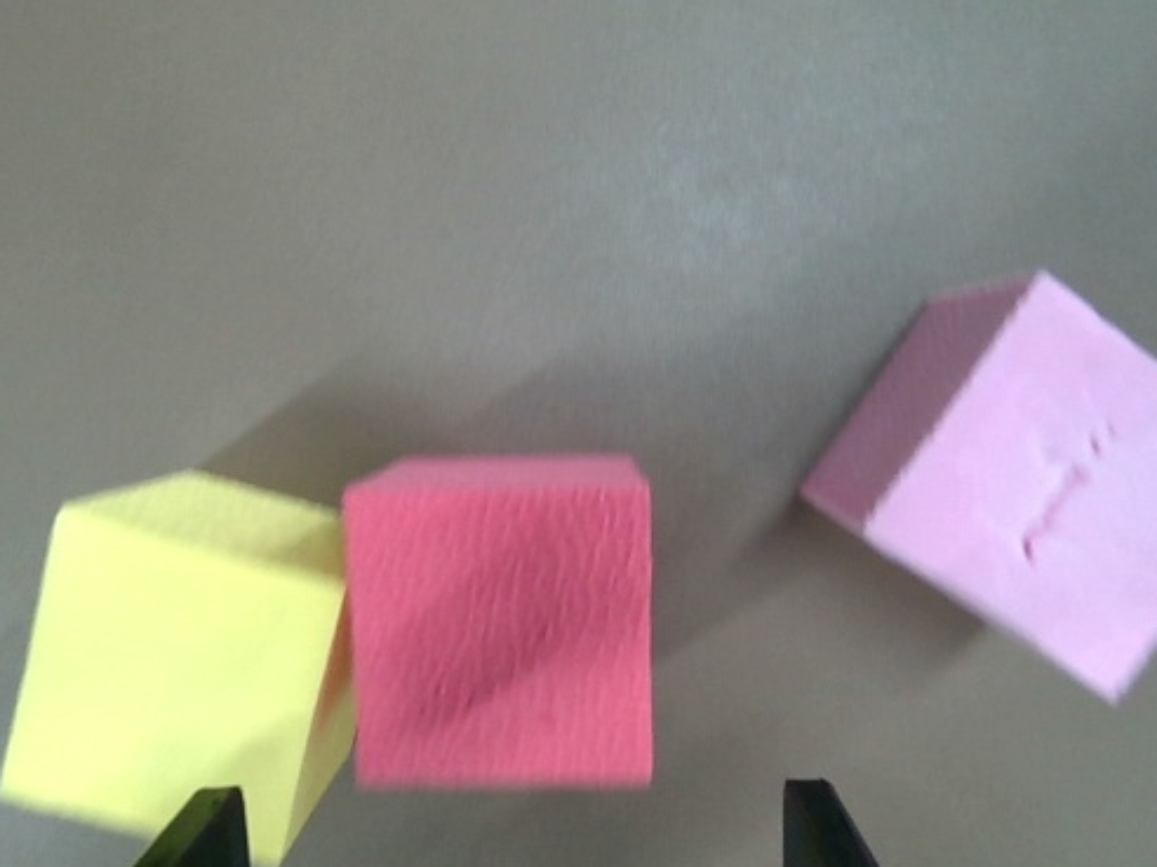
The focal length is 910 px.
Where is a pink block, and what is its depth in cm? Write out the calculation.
Location: (1028, 461)
Endpoints: (961, 600), (1137, 345)
Apparent size = √((1137 - 961)² + (600 - 345)²) = 310 px
Physical size ≈ 5.8 cm
Depth = focal length · physical size / apparent size = 910 · 5.8 / 310 = 17.0 cm
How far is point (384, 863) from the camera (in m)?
0.248
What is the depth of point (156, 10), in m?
0.224
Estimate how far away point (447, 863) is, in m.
0.248
